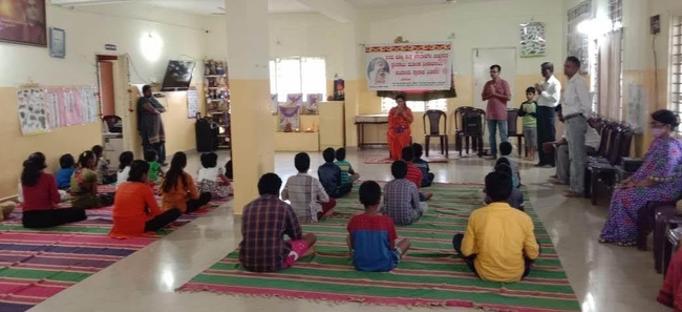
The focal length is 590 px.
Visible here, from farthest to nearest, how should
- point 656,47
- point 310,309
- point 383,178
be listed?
point 383,178 > point 656,47 > point 310,309

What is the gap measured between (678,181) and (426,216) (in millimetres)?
2489

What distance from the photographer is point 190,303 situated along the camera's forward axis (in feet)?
13.6

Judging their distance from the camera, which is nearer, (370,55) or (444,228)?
(444,228)

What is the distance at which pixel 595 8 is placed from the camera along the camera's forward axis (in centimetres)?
898

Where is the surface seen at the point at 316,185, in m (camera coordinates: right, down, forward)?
(-0.25, 0.30, 6.09)

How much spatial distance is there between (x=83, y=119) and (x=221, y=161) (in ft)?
9.41

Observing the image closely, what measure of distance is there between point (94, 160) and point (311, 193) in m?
3.65

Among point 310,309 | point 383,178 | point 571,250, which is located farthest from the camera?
point 383,178

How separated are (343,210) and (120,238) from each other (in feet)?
8.00

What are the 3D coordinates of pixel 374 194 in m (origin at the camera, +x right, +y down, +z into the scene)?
(0.25, 0.29, 4.45)

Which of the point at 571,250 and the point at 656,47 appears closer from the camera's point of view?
the point at 571,250

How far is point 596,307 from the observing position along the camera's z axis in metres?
3.88

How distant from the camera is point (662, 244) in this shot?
4492 mm

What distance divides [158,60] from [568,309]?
10.2 meters

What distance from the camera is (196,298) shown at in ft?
13.9

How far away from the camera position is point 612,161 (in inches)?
270

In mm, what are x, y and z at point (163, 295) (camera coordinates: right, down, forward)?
(-1307, 1025, 4332)

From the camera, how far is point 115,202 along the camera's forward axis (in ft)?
19.2

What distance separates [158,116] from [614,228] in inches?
332

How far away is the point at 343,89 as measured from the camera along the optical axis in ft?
43.0

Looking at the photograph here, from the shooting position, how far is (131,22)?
437 inches

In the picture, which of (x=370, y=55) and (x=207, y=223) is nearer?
(x=207, y=223)
